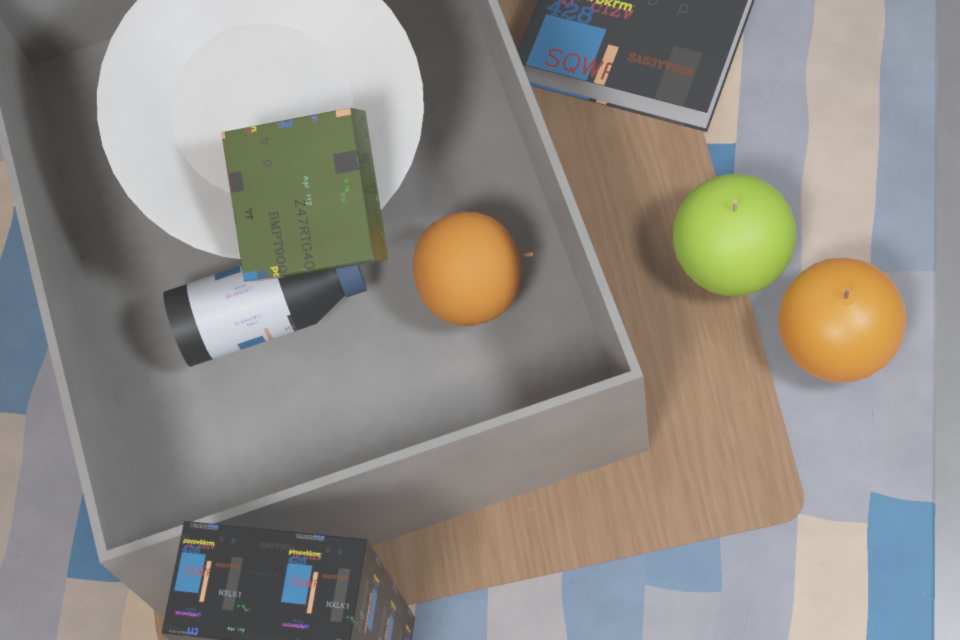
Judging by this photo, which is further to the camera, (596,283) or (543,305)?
(543,305)

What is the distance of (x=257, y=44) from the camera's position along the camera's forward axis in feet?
3.52

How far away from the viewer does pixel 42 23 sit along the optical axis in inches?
46.15

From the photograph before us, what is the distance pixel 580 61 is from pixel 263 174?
0.24 metres

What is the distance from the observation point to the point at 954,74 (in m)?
1.86

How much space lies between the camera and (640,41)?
3.726 ft

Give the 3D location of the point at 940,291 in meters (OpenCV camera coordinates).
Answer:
(0.453, -0.028, 1.774)

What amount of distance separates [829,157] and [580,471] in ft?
0.84

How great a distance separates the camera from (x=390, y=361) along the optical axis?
1094mm

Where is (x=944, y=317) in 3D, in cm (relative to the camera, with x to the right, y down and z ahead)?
(45.4, -0.2, 176.3)

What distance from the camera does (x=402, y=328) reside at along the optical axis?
1102 millimetres

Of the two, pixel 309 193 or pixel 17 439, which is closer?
pixel 309 193

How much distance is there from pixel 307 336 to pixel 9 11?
0.29 m

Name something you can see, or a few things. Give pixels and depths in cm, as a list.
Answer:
- box [304,195]: 100.0 cm

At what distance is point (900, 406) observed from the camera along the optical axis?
1051 millimetres

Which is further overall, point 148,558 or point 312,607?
point 148,558

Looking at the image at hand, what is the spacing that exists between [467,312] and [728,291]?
153mm

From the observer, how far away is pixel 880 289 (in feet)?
3.33
